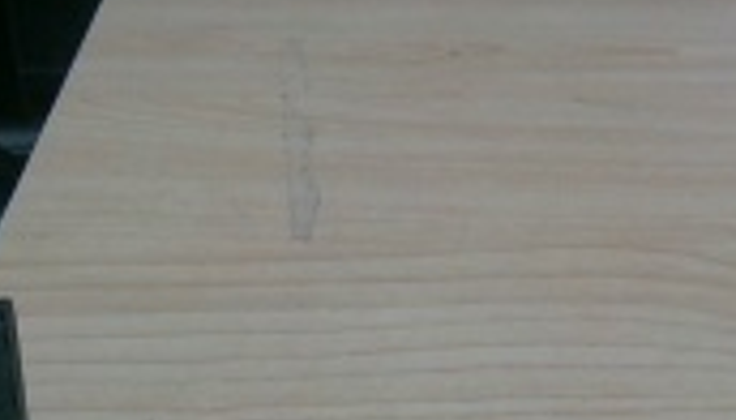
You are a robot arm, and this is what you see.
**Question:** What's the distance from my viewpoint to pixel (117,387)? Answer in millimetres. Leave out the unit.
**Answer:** 195

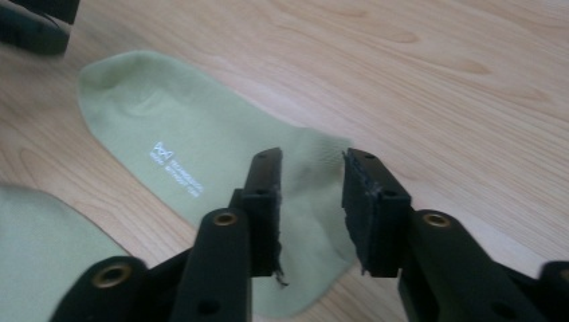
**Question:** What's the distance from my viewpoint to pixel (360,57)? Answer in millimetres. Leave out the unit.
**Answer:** 200

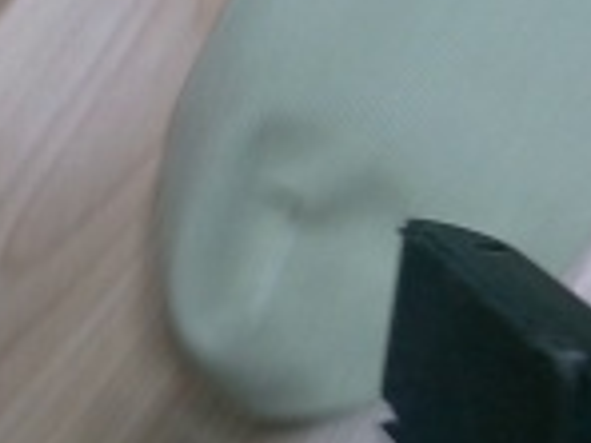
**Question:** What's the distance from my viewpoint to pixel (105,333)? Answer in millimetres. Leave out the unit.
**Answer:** 135

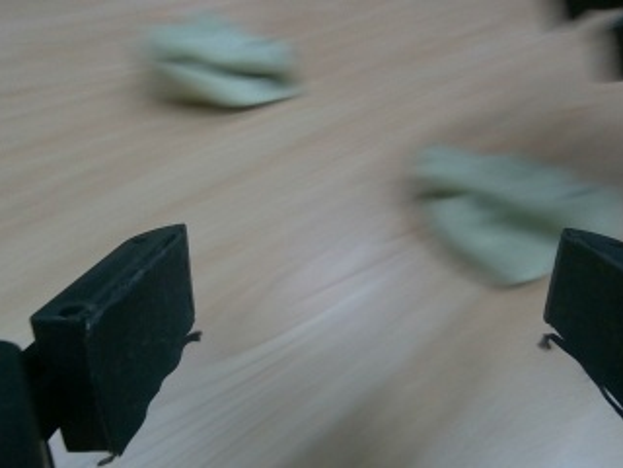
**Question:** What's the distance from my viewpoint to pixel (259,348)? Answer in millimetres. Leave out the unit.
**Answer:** 153

